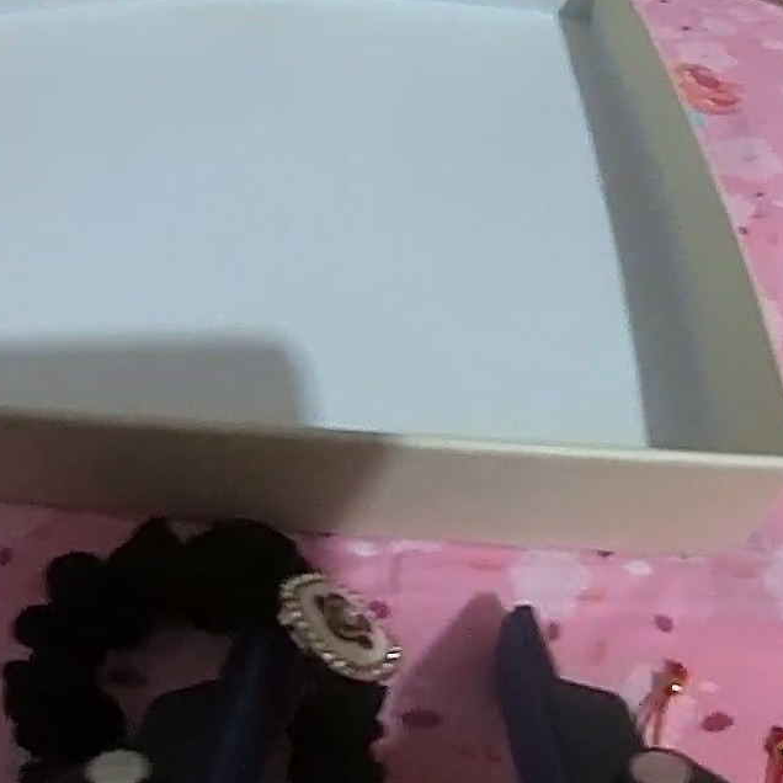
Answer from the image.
The black scrunchie at (89, 682) stays put; if you carried the white oval charm at (341, 627) there, would you move it right or left across the image?
left
Where the white tray at (261, 473) is the reference, is the black scrunchie at (89, 682) right or left of it in the photo?
left
Toward the black scrunchie at (89, 682) in the image: is the white tray at (261, 473) moved up or down?
down
